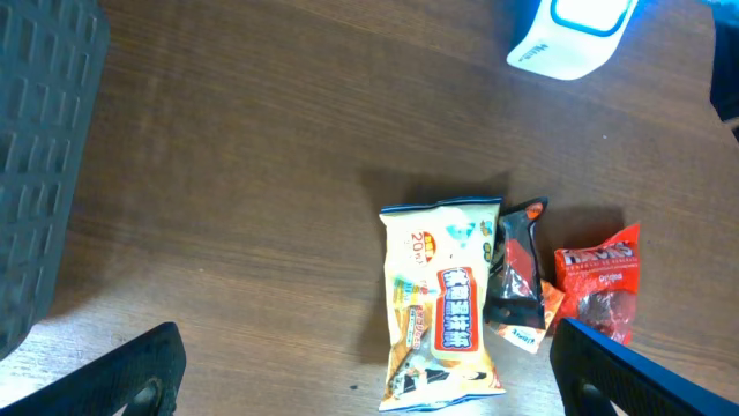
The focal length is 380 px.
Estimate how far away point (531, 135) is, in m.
0.417
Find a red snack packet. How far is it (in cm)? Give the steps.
Location: (598, 269)
Edges: (556, 283), (637, 284)
Size in pixels = √((637 − 556)² + (284 − 283)²) = 81 px
Real size ≈ 8.5 cm
Depth = focal length × real size / size in pixels = 380 × 8.5 / 81 = 39.9 cm
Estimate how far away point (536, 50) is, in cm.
36.9
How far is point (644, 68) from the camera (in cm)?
42.9
